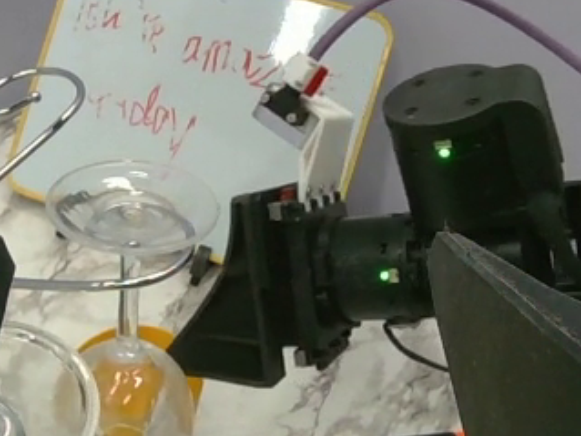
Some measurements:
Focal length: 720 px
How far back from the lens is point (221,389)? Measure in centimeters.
63.4 centimeters.
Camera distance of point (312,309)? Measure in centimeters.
37.2 centimeters.
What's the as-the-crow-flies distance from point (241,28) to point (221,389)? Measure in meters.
0.346 meters.
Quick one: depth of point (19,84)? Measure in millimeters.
881 millimeters.
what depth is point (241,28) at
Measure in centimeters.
70.4 centimeters.
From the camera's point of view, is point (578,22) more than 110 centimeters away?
No.
